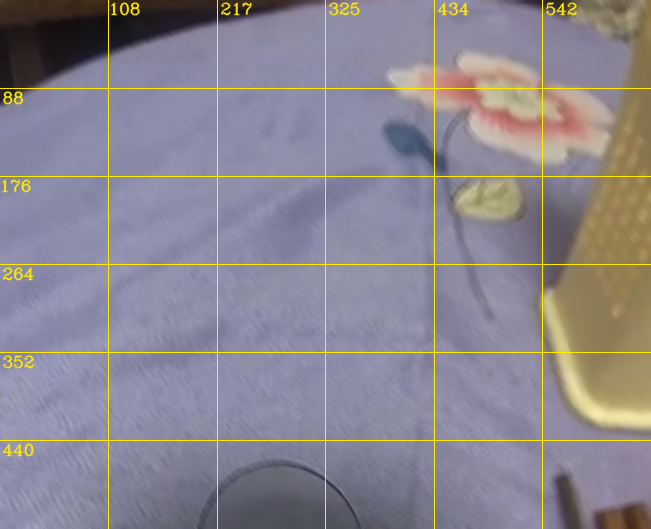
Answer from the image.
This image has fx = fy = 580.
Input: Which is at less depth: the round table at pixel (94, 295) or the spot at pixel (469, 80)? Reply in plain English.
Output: The round table at pixel (94, 295) sits closer.
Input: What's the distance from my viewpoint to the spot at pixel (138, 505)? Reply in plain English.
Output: Roughly 13.4 cm.
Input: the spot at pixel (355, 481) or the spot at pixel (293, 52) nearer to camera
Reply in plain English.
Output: The nearer one is the spot at pixel (355, 481).
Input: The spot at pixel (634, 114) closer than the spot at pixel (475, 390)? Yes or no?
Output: yes
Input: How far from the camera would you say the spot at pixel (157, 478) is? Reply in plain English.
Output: Close to 14.1 cm.
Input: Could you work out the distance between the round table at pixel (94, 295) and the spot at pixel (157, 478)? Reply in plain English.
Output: Just about 7.7 cm.
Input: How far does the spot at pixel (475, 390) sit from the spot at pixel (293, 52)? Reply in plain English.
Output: About 28.5 cm apart.
